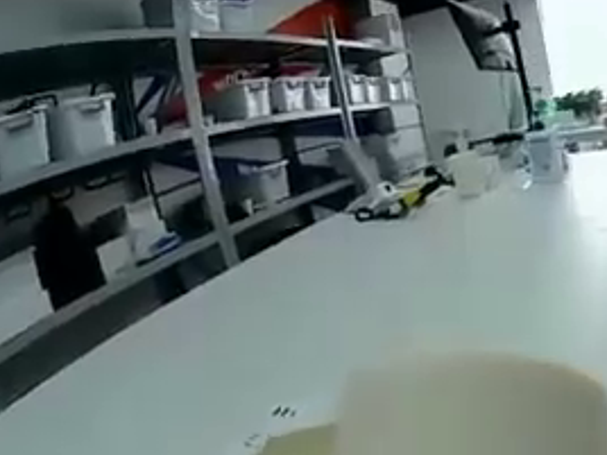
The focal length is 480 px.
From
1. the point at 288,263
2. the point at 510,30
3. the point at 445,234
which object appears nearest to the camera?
the point at 445,234

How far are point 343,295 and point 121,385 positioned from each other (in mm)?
346

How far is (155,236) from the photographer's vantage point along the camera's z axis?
2.423 m

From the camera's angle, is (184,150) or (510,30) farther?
(184,150)

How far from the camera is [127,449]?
42.2cm

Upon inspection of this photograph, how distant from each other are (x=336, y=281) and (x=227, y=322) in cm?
18.6

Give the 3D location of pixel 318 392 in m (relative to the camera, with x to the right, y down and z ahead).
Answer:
(0.009, 0.147, 0.417)

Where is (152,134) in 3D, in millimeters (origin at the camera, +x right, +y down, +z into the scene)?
(-741, -442, 2191)

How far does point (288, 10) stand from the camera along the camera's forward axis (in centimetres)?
401.8

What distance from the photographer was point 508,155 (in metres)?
1.626

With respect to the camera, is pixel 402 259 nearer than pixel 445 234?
Yes

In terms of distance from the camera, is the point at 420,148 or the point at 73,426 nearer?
the point at 73,426

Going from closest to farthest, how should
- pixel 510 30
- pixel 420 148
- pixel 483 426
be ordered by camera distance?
pixel 483 426
pixel 510 30
pixel 420 148

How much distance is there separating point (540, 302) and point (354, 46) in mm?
3723

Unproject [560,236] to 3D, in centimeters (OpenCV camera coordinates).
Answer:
(38.5, 0.8, 64.9)

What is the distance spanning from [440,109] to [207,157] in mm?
3623

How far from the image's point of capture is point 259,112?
2943 mm

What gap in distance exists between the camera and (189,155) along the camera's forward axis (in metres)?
2.940

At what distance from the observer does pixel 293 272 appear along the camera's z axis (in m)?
0.909

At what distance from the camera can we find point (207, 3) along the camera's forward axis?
251.9cm

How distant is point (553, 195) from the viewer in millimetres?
953

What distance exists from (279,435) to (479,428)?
0.266 metres

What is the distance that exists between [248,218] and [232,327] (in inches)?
76.64
